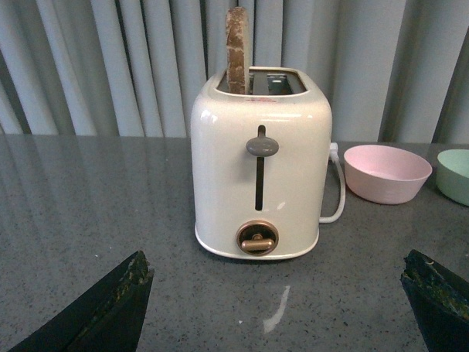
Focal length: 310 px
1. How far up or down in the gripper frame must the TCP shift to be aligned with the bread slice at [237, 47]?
Up 40 mm.
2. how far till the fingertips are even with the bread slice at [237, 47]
About 246 mm.
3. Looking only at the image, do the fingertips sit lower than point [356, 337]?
No.
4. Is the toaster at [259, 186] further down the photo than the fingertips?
No.
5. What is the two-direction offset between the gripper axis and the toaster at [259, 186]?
Right 5 mm, then down 57 mm.
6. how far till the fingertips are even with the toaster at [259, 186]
About 149 mm.
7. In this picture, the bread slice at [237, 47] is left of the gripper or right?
Left.
